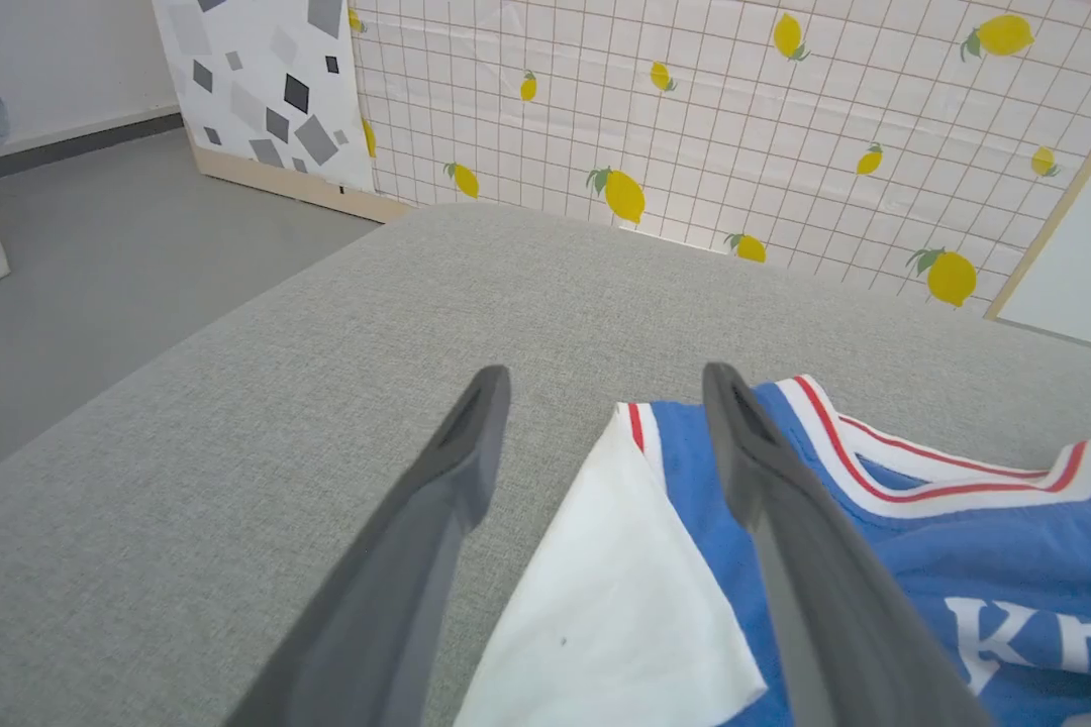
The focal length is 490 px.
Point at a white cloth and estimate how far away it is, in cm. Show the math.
Location: (603, 657)
Edges: (530, 561), (765, 687)
Size in pixels = sqrt((765 - 530)^2 + (687 - 561)^2) = 267 px
True size ≈ 8.3 cm
Depth = focal length * true size / size in pixels = 490 * 8.3 / 267 = 15.2 cm
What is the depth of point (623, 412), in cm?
22.7
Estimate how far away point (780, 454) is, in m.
0.079
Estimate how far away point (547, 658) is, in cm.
15.3
